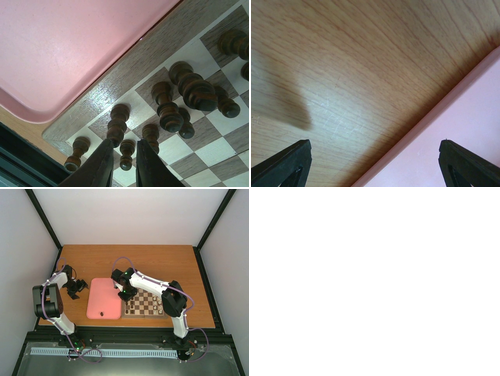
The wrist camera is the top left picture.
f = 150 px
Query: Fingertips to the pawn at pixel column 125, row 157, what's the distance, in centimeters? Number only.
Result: 4.7
